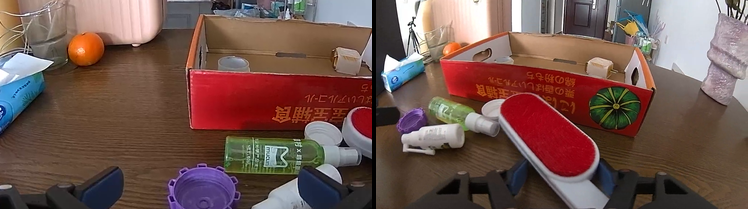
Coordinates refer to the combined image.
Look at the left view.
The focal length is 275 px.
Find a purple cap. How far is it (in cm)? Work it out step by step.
Location: (203, 201)
Opposite edges: (168, 202), (238, 190)
Span in pixels = sqrt((238 - 168)^2 + (202 - 190)^2) = 71 px
Physical span ≈ 5.2 cm
Depth = focal length * physical span / span in pixels = 275 * 5.2 / 71 = 20.1 cm
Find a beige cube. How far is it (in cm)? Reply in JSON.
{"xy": [346, 60], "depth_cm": 41.4}
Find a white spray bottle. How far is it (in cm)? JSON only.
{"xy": [282, 203], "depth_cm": 18.2}
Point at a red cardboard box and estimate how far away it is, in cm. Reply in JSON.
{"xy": [315, 110], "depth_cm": 27.6}
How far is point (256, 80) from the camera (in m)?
0.258
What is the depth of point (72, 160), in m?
0.248
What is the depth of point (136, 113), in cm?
32.3
